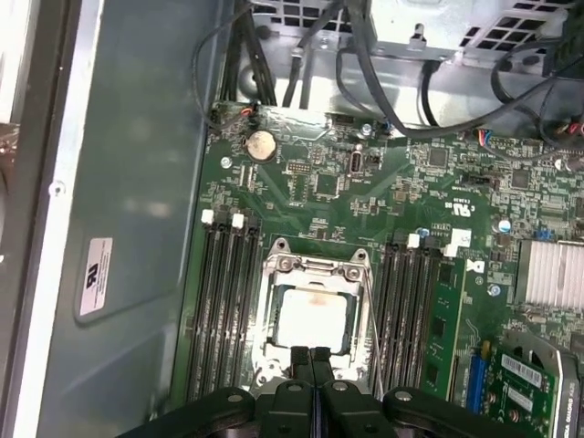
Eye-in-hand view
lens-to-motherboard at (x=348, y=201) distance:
251 millimeters
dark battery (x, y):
not in frame
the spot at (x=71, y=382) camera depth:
137 millimeters
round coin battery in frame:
true
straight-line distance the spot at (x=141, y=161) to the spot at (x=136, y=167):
7 millimeters
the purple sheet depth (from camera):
not in the image
